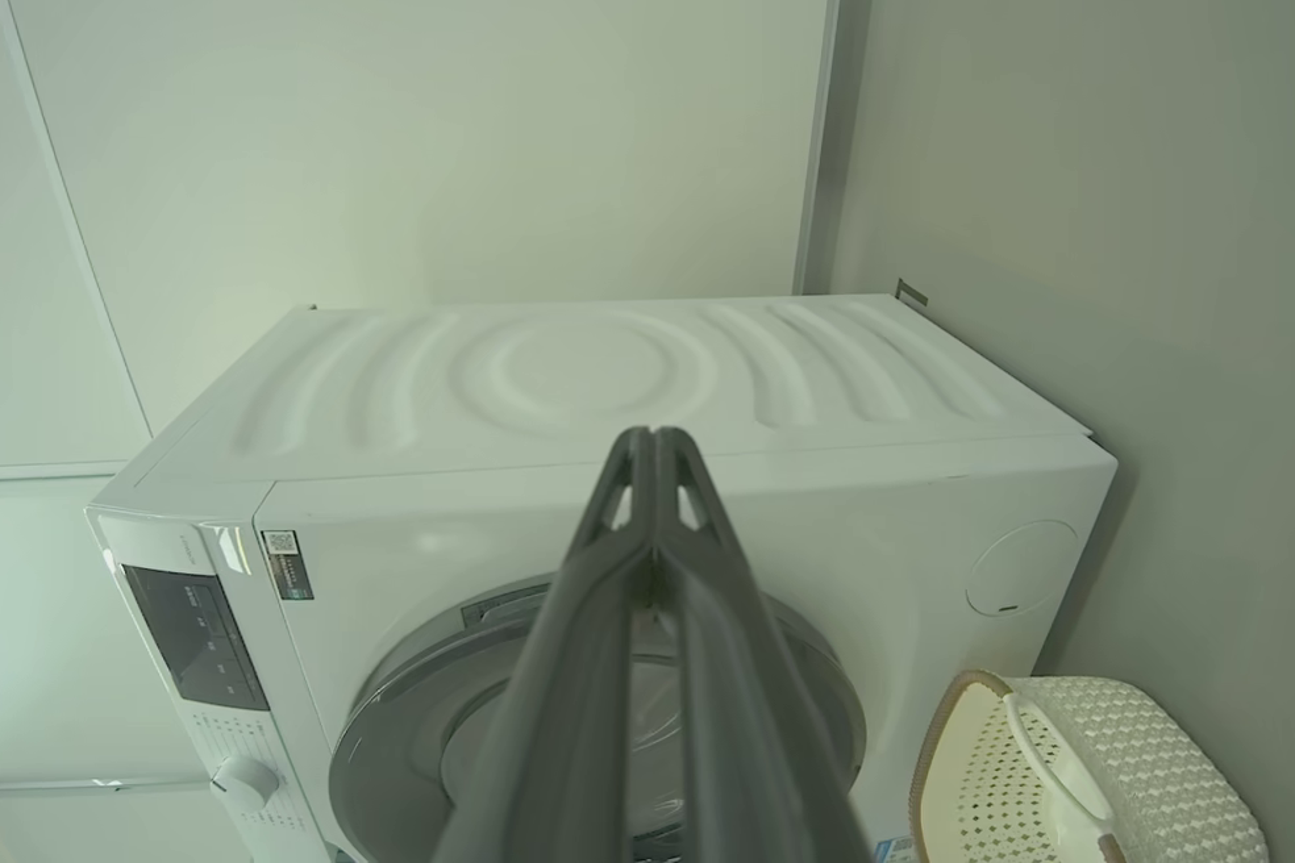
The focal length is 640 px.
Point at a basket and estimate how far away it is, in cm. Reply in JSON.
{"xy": [1061, 779], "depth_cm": 47.7}
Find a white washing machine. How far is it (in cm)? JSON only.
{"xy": [336, 522], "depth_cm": 45.6}
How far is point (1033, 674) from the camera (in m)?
0.715
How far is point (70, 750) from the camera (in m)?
1.296
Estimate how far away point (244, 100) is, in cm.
90.5
